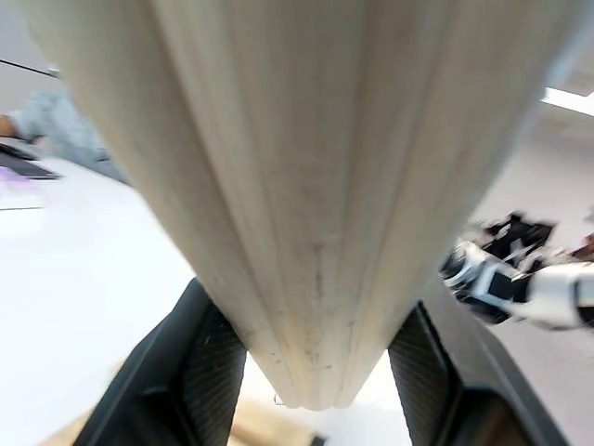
- Camera distance of the spot at pixel column 318, row 325?
- 6.5 centimeters
- Now find how far the spot at pixel column 357, row 321 is from the spot at pixel column 339, row 358.
- 1.8 centimeters
- How far is the spot at pixel column 33, row 234 from where the picture was taken?
- 50.5 centimeters
- How far away from the viewer does the spot at pixel column 344, row 370 sit?
- 8.4 centimeters
- Length of the straight line joining the spot at pixel column 318, row 325 and the spot at pixel column 273, row 312?
- 1.1 centimeters
- The spot at pixel column 364, row 309 from the spot at pixel column 344, row 370, distance?
- 3.2 centimeters
- Estimate depth: the spot at pixel column 339, row 358.
- 7.7 centimeters
- distance camera the spot at pixel column 364, row 309
- 6.2 centimeters
